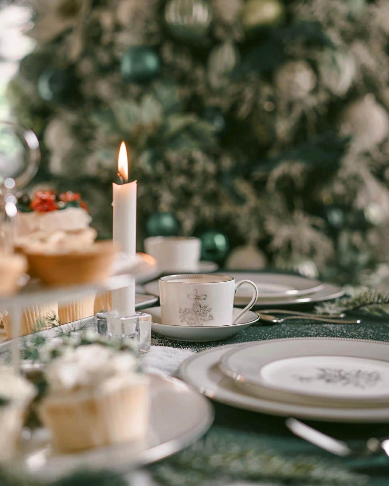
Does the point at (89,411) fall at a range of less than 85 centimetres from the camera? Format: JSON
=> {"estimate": true}
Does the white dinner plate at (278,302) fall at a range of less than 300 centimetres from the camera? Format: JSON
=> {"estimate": true}
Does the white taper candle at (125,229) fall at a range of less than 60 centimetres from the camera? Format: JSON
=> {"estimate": false}
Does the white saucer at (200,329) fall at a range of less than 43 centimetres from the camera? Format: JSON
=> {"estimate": false}
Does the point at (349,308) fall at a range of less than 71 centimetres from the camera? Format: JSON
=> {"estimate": false}
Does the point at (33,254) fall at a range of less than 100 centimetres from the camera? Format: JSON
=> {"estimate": true}
